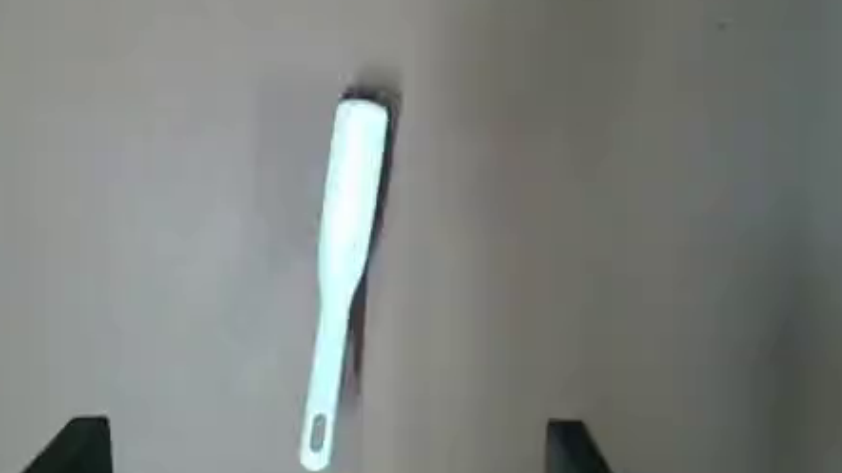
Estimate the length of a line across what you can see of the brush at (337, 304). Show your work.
Real size ≈ 27.8 cm
Opposite edges: (315, 471), (365, 98)
Apparent size = √((365 − 315)² + (471 − 98)²) = 376 px
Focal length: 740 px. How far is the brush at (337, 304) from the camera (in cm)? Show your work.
Distance = focal length × real size ÷ apparent size = 740 × 27.8 ÷ 376 = 54.7 cm
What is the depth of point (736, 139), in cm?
59.5
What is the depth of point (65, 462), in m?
0.13
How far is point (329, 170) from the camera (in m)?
0.56
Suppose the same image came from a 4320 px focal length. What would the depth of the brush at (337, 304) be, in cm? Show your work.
Distance = focal length × real size ÷ apparent size = 4320 × 27.8 ÷ 376 = 319.4 cm
